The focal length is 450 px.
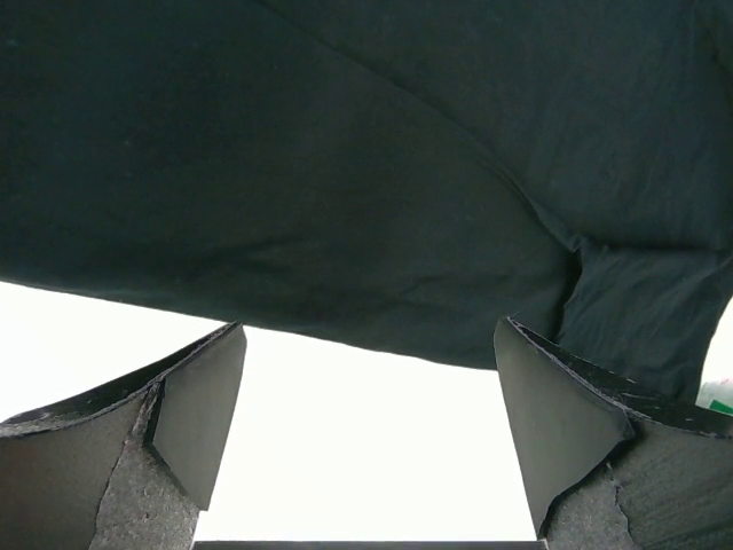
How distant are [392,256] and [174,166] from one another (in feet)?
0.441

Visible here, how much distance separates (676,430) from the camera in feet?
0.202

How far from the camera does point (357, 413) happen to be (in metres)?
0.312

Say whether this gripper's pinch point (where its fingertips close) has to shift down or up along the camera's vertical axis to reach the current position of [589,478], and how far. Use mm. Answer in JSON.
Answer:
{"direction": "down", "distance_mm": 20}

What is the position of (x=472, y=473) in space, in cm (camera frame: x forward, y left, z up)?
(38.9, -8.7, -17.2)

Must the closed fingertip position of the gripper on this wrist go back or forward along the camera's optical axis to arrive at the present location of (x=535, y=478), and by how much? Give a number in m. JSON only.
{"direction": "back", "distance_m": 0.036}

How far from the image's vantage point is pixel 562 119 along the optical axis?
319 millimetres

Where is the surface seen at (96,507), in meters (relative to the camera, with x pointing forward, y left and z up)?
(0.070, 0.044, -0.036)

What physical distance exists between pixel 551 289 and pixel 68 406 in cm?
34.6

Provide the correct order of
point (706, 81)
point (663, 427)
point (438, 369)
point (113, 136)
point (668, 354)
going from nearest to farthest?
point (663, 427), point (113, 136), point (438, 369), point (706, 81), point (668, 354)

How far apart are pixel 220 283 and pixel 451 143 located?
164 millimetres

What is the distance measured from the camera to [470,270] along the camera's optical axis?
31.8 cm

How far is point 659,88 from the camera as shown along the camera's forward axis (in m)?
0.359

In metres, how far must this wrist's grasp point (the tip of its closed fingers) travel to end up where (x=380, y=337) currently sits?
0.153

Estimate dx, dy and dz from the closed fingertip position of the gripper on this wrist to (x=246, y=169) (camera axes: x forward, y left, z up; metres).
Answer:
(0.082, 0.063, 0.074)

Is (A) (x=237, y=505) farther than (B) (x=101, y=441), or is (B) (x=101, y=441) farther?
(A) (x=237, y=505)

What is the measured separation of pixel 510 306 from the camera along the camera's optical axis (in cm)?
34.6

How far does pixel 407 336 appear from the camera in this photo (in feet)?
1.016

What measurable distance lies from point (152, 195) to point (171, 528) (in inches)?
6.51

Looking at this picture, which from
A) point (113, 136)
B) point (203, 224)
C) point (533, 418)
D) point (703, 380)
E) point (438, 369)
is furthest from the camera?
point (703, 380)

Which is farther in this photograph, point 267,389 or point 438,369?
point 438,369

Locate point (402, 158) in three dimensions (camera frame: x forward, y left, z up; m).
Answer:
(0.270, -0.018, 0.071)

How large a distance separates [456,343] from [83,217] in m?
0.245

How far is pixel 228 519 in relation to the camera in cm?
28.8

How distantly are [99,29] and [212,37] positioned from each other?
46mm

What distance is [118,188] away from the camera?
20.8cm

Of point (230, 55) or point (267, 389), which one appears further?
point (267, 389)
